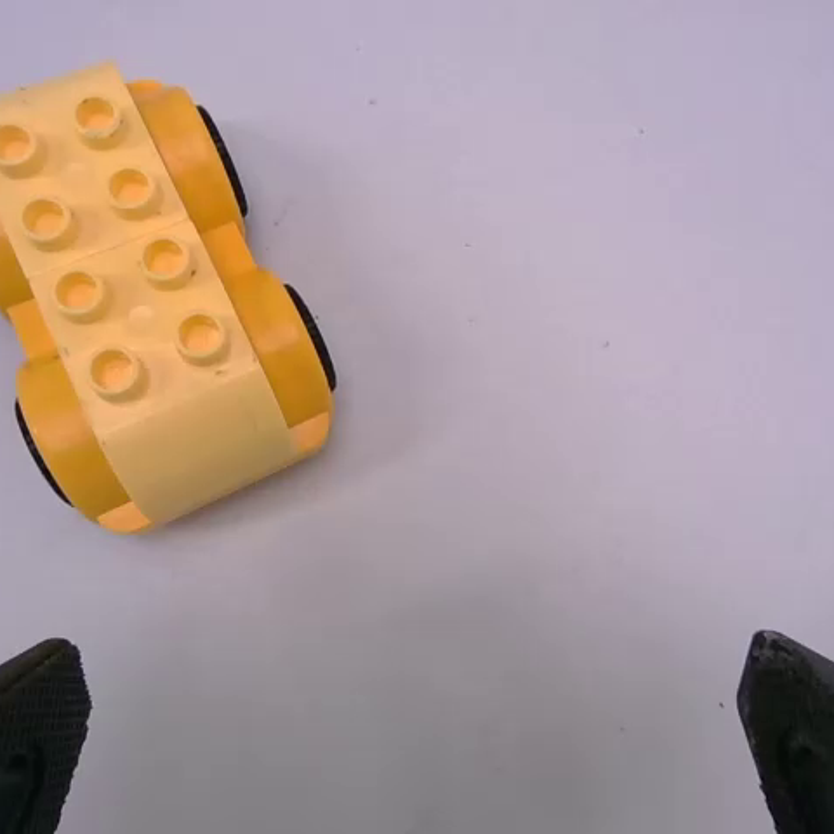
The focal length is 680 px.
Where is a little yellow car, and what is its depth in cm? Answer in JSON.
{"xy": [136, 304], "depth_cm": 12.4}
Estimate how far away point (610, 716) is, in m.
0.159
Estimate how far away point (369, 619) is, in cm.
15.6
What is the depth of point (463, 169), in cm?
18.4
